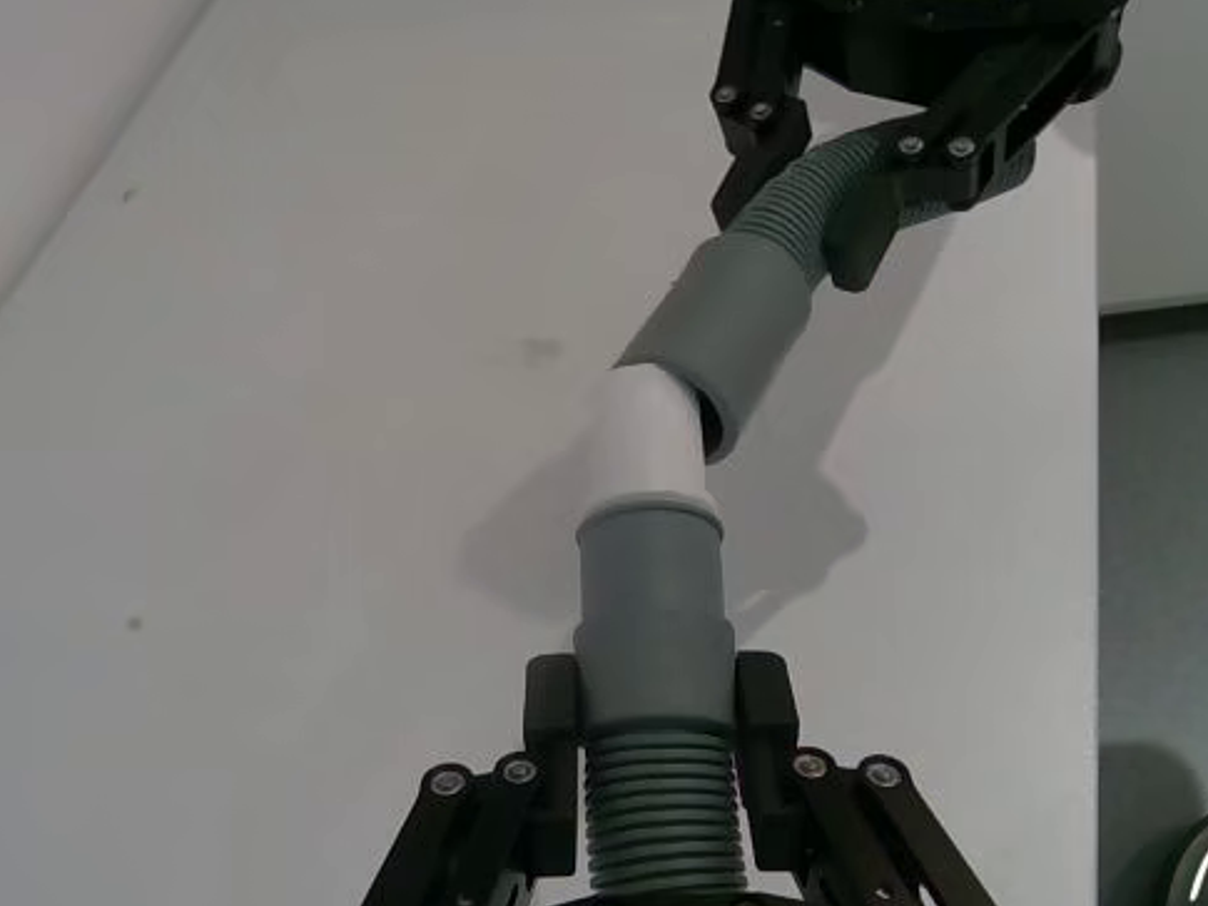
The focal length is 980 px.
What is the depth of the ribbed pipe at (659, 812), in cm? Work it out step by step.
Real span ≈ 2.4 cm
Opposite edges: (586, 815), (733, 809)
Span in the image = √((733 − 586)² + (815 − 809)²) = 147 px
Depth = focal length × real span / span in the image = 980 × 2.4 / 147 = 16.0 cm
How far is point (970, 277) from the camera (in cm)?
35.1
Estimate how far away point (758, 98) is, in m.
0.224
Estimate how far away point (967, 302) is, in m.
0.345
